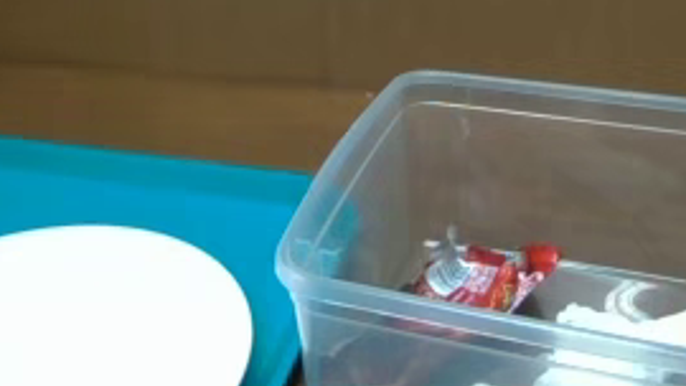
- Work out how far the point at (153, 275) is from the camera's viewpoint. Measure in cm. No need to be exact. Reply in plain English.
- The distance from the camera to the point at (153, 275) comes out to 41 cm.
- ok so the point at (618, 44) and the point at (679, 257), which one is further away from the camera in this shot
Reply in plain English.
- Between the point at (618, 44) and the point at (679, 257), the more distant from the lens is the point at (618, 44).
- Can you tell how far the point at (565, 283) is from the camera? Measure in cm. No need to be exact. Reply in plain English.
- From the lens, the point at (565, 283) is about 39 cm away.
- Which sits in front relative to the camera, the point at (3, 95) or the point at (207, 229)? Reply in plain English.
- Of the two, the point at (3, 95) and the point at (207, 229), the one nearest the camera is the point at (207, 229).
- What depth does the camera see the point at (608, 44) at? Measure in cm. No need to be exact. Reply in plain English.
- The distance from the camera to the point at (608, 44) comes out to 58 cm.
